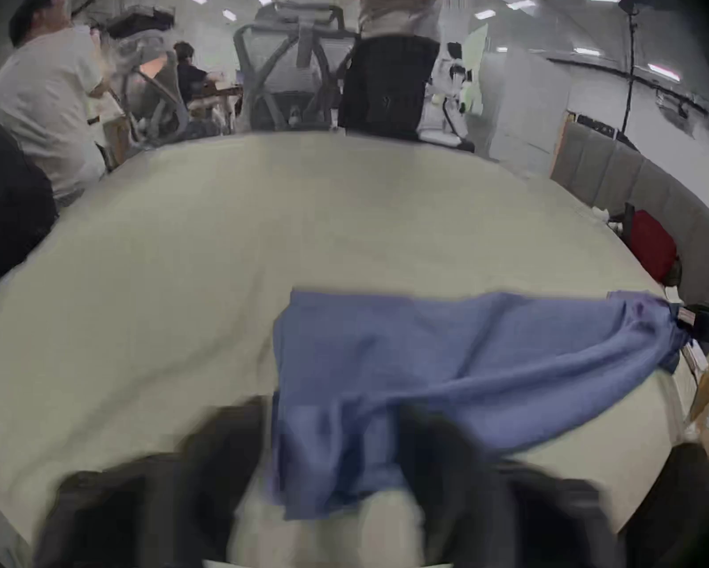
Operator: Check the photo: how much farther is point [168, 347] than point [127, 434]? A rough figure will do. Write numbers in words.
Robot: six centimetres
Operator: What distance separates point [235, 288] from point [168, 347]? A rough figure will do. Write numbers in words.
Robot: eight centimetres
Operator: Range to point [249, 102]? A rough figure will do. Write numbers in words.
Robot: eighty-five centimetres
